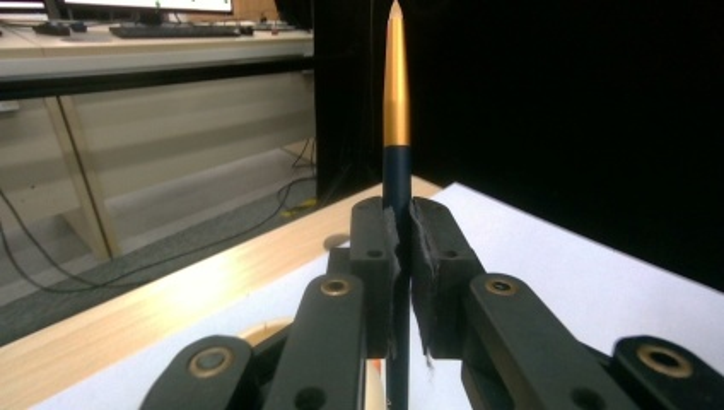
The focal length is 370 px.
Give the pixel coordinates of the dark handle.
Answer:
(397,185)

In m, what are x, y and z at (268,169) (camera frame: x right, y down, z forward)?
(-0.514, -0.194, 2.038)

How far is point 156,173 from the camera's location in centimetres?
136.2

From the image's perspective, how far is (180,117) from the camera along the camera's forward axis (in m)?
1.34

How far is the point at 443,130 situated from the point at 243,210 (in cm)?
105.4

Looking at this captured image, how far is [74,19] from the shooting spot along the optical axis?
1.28 meters

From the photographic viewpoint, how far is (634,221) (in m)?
0.82

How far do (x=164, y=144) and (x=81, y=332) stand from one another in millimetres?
1150

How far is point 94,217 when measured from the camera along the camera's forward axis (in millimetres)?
1259

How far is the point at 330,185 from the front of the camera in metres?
1.56

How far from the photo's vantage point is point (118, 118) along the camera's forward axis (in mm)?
1193

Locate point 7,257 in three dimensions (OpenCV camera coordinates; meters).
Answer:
(-1.126, 0.165, 1.168)

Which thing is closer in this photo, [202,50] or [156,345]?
[156,345]

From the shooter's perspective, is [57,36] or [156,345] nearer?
[156,345]

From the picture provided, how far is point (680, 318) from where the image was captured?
391 mm

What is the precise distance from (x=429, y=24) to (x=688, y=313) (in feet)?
3.18

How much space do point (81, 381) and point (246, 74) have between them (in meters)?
0.93
